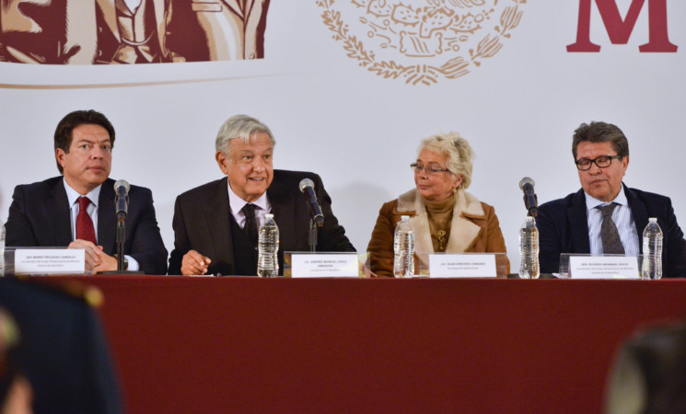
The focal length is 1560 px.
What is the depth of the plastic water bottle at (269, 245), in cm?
612.1
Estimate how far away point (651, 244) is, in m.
6.426
